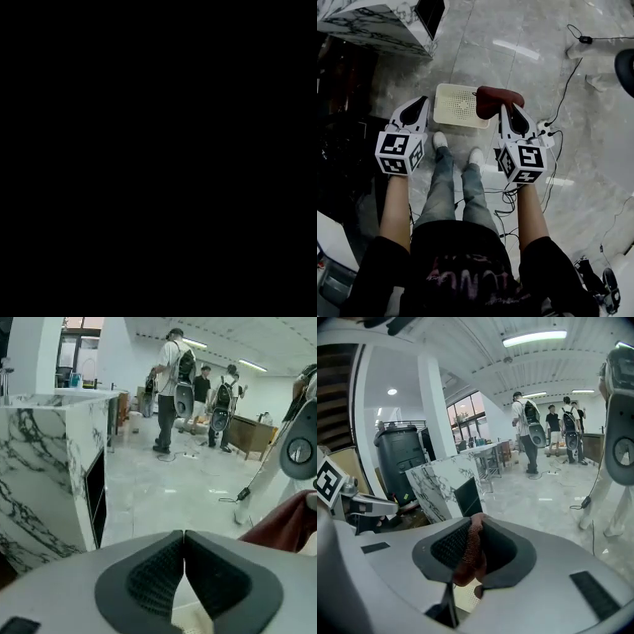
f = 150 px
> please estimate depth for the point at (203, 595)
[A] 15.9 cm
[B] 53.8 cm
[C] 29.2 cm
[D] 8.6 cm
D
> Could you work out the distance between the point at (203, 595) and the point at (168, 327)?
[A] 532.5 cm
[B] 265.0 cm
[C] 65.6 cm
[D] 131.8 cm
A
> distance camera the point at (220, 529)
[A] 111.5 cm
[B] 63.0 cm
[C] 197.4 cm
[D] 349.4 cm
A
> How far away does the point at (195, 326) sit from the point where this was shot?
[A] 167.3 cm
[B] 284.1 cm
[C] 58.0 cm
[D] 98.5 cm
B
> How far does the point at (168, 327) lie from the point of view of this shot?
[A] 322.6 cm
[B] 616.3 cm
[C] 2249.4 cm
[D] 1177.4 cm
A
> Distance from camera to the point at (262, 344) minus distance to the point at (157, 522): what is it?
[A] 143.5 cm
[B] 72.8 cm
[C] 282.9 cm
A
